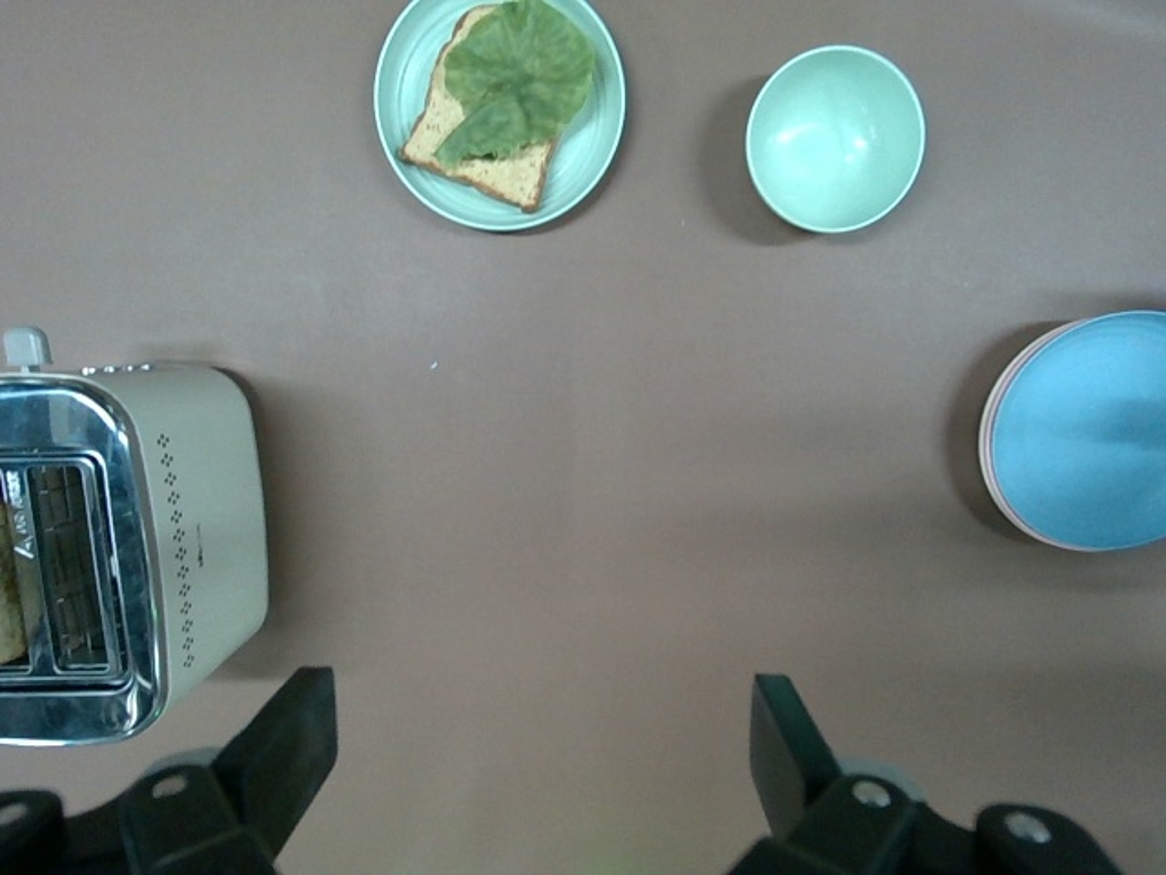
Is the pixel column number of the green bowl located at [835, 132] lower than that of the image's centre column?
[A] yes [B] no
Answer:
B
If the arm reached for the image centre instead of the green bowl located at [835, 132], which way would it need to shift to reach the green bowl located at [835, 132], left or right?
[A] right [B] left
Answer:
A
